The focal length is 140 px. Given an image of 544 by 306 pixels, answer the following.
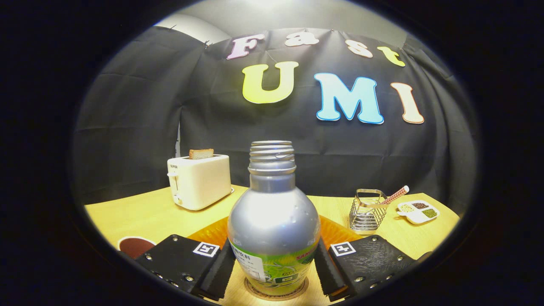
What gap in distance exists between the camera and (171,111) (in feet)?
2.49

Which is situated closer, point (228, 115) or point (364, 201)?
point (364, 201)

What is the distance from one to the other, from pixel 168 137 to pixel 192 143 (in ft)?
0.78

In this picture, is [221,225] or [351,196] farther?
[351,196]

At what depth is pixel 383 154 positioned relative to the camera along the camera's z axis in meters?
0.49

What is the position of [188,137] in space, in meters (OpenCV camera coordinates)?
(-0.592, -0.161, 0.804)

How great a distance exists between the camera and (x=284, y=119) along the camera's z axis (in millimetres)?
619

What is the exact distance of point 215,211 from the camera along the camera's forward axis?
334 millimetres

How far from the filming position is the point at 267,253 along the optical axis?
0.208ft

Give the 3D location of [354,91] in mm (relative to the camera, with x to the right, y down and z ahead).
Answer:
(380, -374, 518)

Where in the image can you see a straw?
(393, 196)

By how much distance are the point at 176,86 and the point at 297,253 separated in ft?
4.12

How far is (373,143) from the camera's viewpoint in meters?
0.51

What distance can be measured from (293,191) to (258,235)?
39mm

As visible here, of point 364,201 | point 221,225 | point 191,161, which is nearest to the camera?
point 221,225

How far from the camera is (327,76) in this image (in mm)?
547

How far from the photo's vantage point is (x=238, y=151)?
69.2 cm

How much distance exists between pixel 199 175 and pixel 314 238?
0.34 meters
